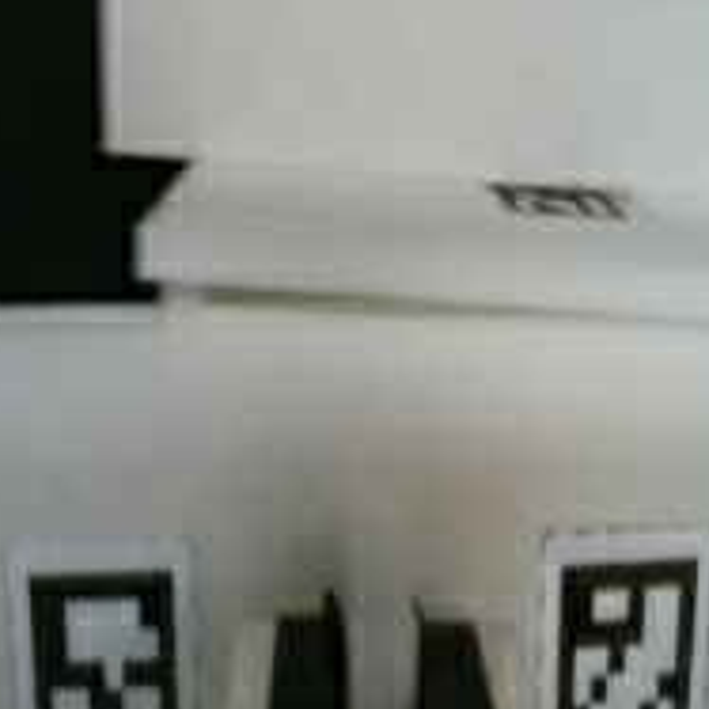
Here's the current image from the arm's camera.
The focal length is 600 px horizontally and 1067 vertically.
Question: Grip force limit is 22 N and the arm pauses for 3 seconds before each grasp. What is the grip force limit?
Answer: 22 N

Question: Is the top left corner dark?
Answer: Yes, the top left corner is black.

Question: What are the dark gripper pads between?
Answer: The dark gripper pads are between two black-and-white patterned markers.

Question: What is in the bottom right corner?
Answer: A black-and-white square-patterned marker

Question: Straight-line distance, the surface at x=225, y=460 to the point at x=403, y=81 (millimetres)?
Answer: around 47 mm

